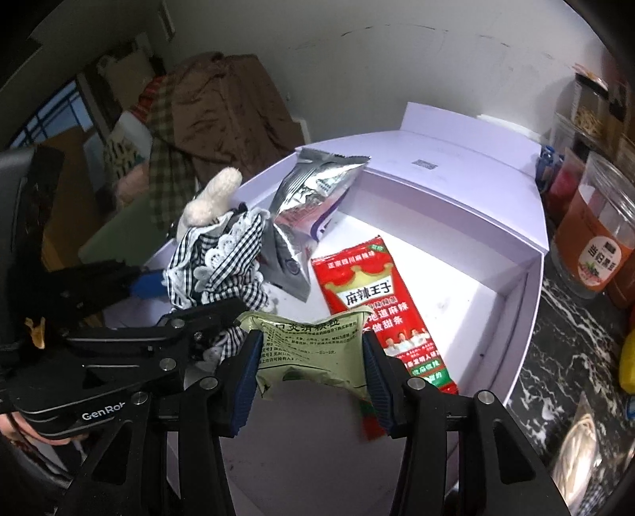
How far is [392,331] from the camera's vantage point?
13.8cm

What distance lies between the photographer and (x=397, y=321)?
14.2cm

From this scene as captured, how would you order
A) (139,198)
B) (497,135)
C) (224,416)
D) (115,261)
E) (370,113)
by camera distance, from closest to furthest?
(224,416)
(115,261)
(497,135)
(370,113)
(139,198)

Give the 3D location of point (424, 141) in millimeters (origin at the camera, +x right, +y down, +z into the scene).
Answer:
(144, -168, 260)

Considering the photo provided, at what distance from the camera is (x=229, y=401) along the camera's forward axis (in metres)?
0.07

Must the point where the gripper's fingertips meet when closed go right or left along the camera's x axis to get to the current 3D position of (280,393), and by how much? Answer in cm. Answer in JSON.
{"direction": "left", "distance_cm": 2.1}

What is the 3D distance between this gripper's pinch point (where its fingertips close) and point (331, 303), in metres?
0.04

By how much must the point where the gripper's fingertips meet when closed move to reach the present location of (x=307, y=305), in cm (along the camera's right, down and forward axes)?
(-0.5, -1.3, 4.5)

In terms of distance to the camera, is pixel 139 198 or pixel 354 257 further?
pixel 139 198

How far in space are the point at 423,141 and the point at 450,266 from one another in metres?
0.19

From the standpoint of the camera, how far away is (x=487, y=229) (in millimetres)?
124

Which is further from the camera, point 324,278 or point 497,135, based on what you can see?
point 497,135

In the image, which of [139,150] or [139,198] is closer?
[139,150]

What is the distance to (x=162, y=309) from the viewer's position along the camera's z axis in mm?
177

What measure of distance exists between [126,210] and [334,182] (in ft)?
2.94

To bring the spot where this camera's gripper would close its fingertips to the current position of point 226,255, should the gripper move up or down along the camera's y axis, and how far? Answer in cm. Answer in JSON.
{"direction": "up", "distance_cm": 4.5}

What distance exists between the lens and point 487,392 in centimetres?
6.0

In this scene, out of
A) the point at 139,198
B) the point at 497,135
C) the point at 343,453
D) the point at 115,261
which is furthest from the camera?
the point at 139,198

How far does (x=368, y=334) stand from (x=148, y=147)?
713 millimetres

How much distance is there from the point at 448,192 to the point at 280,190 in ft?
0.38

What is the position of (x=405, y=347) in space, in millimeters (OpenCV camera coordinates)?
(54, 44, 131)

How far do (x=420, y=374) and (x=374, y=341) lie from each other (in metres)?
0.04

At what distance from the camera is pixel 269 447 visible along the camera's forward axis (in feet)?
0.38

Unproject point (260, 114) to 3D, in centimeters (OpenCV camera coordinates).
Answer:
(-15.5, -46.5, 60.8)

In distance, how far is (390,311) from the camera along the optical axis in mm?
147

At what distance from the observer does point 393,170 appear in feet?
0.54

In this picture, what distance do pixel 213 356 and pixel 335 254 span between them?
0.12m
